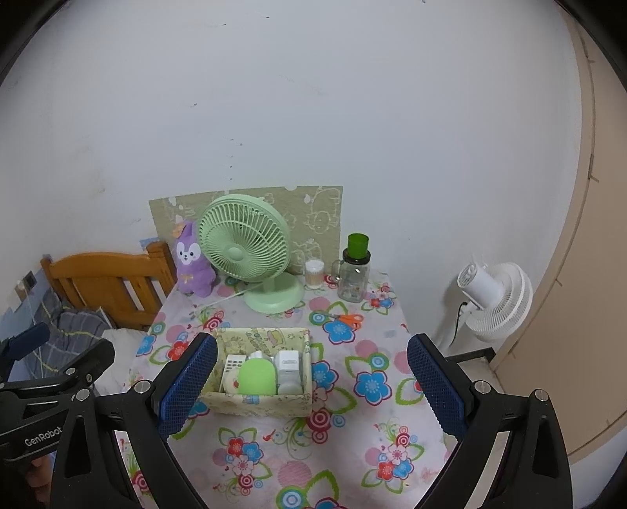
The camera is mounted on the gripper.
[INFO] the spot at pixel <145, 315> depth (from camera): 33.4 in
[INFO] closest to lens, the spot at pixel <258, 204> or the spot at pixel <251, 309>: The spot at pixel <258, 204>
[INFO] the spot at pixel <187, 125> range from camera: 19.8 in
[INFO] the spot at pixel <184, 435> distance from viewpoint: 13.3 in
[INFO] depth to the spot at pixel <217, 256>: 19.6 in
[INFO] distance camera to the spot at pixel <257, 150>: 22.2 in
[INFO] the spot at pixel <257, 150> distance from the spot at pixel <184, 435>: 26.8 in
